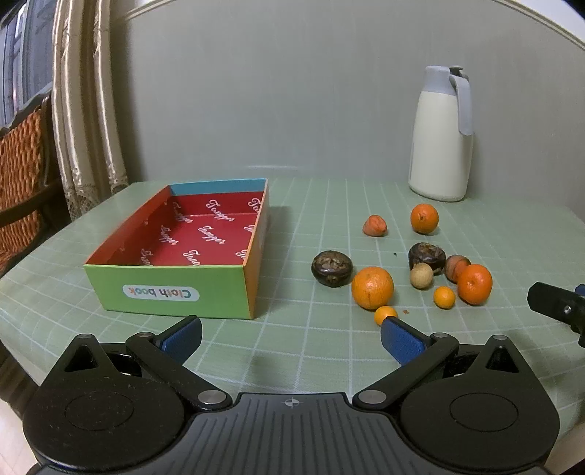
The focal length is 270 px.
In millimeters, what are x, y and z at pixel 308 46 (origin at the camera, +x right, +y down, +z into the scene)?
(36, -461, 482)

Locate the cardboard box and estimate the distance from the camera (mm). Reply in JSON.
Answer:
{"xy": [175, 288], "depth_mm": 216}

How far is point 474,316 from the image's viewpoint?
22.1cm

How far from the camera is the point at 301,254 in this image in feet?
1.089

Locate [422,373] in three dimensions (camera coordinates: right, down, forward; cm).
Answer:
(3.9, 3.6, 6.9)

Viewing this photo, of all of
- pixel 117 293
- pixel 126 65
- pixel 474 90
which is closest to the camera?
pixel 117 293

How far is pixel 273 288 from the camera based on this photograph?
278 millimetres

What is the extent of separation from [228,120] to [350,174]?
0.326 meters

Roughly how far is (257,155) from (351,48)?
34.4 cm

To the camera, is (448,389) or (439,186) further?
(439,186)

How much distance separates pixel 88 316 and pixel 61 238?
11.90 inches

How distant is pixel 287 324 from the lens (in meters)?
0.232

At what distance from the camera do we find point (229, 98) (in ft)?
1.886

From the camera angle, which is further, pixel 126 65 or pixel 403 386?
pixel 126 65

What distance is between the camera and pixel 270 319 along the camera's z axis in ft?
0.783

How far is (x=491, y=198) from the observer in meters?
0.511

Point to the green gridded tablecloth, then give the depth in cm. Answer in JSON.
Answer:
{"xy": [299, 350], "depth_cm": 20.6}

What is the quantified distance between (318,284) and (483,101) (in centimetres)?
59.7

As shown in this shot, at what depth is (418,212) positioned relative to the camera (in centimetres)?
35.2
